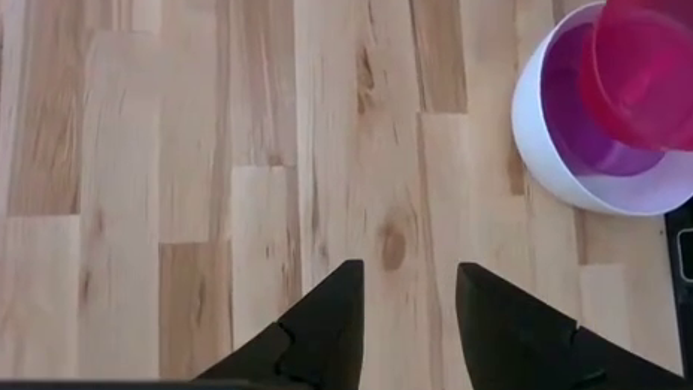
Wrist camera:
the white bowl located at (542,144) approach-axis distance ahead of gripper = 230 mm
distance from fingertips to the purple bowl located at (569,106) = 330 mm
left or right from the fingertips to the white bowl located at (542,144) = right
